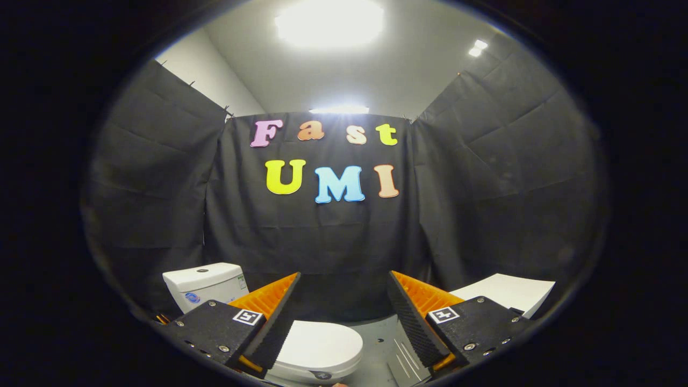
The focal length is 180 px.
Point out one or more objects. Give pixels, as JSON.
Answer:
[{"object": "white cistern", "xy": [207, 285]}, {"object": "white flat panel", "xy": [508, 293]}, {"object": "small metal grating", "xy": [403, 360]}]

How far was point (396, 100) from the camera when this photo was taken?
9.561 feet

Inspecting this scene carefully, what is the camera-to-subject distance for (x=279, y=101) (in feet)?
10.00

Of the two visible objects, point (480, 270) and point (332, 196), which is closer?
point (480, 270)

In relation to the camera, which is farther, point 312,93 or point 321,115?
point 312,93

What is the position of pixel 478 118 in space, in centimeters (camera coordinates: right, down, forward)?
(73.9, -53.9, 69.2)

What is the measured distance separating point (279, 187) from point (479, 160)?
132.2 centimetres

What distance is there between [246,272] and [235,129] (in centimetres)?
149.7

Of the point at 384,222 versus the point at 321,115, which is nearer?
the point at 384,222

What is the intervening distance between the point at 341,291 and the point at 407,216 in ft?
2.58

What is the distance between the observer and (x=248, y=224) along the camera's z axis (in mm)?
1111

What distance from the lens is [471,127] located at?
0.76 metres

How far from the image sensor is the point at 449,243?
908mm

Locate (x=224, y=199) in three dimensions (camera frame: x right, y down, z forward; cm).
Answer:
(-94.6, -0.9, 110.8)

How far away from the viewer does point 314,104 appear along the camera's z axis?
3.22 metres

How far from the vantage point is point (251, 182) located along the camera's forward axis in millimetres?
1206

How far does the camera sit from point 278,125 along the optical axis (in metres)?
1.48

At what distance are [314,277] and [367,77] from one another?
338.7cm
